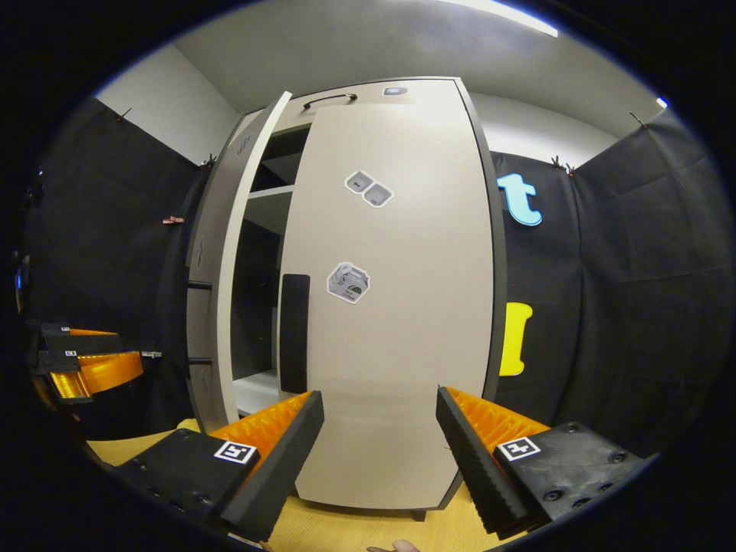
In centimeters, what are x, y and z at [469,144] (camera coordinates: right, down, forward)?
(14.7, -22.1, 28.8)

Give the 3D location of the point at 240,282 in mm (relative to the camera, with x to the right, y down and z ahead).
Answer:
(-292, 15, 504)

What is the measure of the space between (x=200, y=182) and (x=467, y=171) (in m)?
1.23

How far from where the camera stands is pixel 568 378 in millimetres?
658

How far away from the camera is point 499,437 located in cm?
7.0

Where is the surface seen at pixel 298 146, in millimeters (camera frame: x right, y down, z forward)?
(-154, -322, 452)

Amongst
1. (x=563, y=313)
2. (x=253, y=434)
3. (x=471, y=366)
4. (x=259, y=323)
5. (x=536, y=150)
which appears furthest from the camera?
(x=536, y=150)

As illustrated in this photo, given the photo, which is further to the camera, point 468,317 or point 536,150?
point 536,150

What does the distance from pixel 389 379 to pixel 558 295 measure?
0.86 meters

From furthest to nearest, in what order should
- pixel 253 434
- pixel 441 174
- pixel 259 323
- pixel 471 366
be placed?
1. pixel 259 323
2. pixel 441 174
3. pixel 471 366
4. pixel 253 434

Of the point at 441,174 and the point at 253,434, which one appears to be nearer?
the point at 253,434

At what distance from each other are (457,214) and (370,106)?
0.27m

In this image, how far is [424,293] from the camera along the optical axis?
26.7 cm

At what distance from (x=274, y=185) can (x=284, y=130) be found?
9.18 inches

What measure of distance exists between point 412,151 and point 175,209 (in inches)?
44.59

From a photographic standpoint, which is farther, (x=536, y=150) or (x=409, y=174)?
(x=536, y=150)

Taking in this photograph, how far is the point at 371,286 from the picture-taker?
27.5 cm

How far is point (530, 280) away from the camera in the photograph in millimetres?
777

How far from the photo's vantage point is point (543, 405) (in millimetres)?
673

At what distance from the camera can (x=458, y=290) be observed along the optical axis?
262mm

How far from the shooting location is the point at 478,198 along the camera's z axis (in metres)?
0.27

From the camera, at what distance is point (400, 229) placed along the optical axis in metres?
0.28

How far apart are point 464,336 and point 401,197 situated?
7.95 inches
